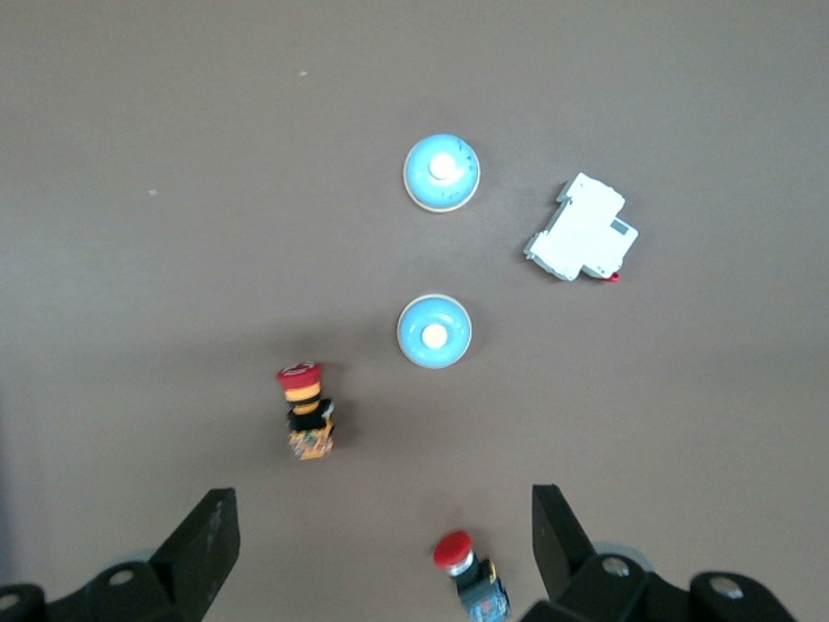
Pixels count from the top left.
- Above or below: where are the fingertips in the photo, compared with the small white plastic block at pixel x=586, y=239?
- below
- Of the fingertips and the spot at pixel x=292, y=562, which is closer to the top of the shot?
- the fingertips
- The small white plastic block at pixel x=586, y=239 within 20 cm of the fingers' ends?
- no
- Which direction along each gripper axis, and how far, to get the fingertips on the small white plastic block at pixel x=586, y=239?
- 14.7 cm to the right, 9.1 cm up and 24.5 cm forward
